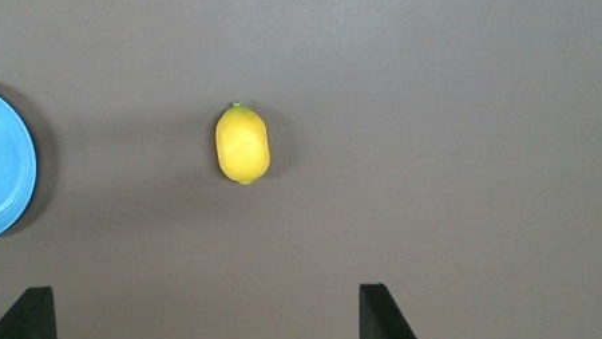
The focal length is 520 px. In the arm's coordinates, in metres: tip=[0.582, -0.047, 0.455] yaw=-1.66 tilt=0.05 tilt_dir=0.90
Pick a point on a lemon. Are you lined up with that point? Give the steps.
Lemon: at (241, 129)
Spot straight below the gripper: (244, 125)
Gap right in the picture ≈ -0.004 m
Gap up in the picture ≈ -0.004 m
Picture right, in the arm's axes = (cos(yaw), sin(yaw)) = (cos(-1.66), sin(-1.66)) = (-0.089, -0.996)
Picture up, in the arm's axes = (-sin(yaw), cos(yaw)) = (0.996, -0.089)
Move = gap right · picture right + gap up · picture up = -0.004 · (-0.089, -0.996) + (-0.004) · (0.996, -0.089) = (-0.004, 0.004) m
Goal = tip + move = (0.582, -0.047) + (-0.004, 0.004) = (0.578, -0.043) m
Length of the move = √((-0.004)² + 0.004²) = 0.006 m
Lined up (within 0.02 m)? 0.006 < 0.02, so yes
